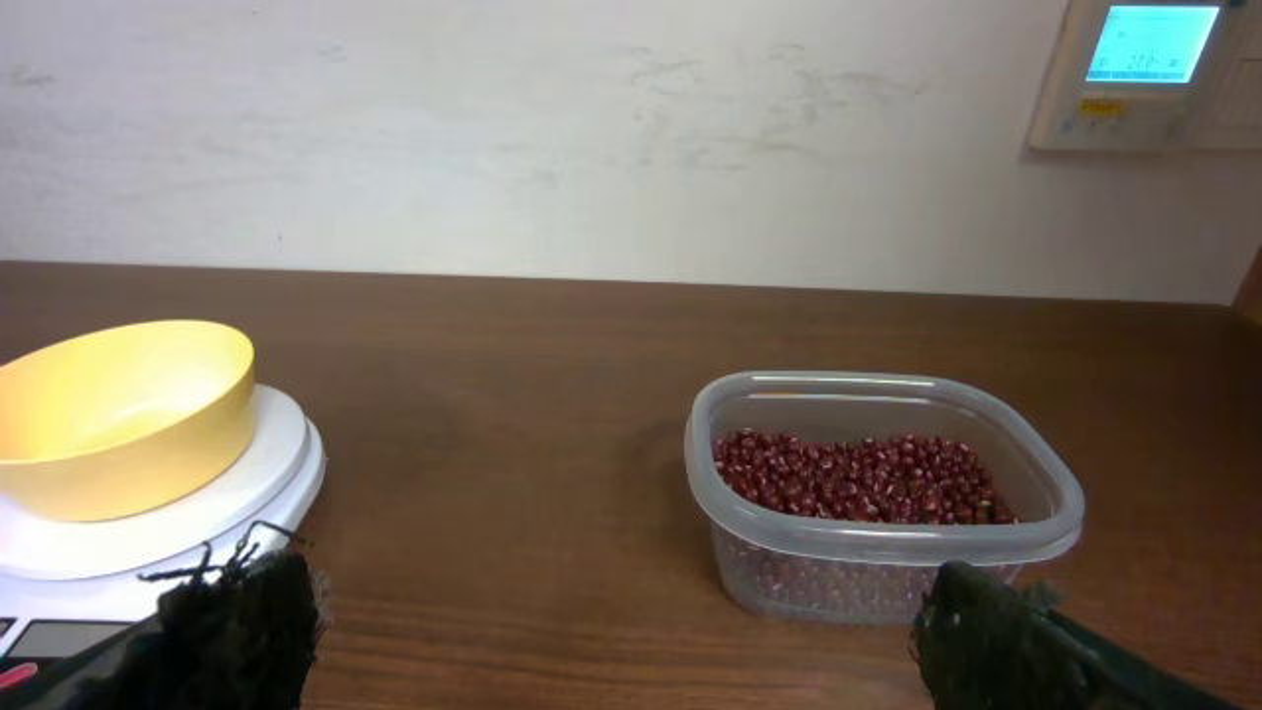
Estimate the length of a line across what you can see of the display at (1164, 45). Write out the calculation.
True span ≈ 8.1 cm
Opposite edges: (1099, 45), (1203, 45)
Apparent span = 1203 − 1099 = 104 px
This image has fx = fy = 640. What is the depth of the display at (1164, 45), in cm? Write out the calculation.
Distance = focal length × true span ÷ apparent span = 640 × 8.1 ÷ 104 = 49.8 cm
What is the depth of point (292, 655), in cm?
8.9
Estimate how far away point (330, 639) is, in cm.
27.8
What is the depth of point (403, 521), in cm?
34.1
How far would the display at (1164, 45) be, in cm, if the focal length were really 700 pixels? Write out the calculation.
Distance = focal length × true span ÷ apparent span = 700 × 8.1 ÷ 104 = 54.5 cm
